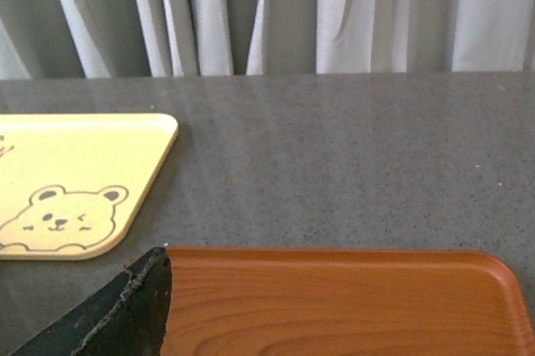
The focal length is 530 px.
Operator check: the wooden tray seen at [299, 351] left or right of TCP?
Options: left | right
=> left
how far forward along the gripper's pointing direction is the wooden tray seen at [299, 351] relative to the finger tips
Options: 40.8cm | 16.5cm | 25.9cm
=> 16.5cm
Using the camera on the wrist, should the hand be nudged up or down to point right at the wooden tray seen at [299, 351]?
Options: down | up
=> down
